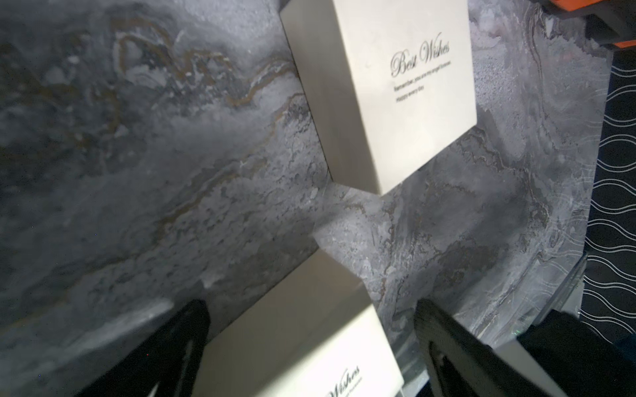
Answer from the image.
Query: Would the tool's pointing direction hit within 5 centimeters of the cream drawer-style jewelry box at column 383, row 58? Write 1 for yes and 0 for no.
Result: 0
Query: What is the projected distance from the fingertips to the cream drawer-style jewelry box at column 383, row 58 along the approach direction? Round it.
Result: 3 centimeters
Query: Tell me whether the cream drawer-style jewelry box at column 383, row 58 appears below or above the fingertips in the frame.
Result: above
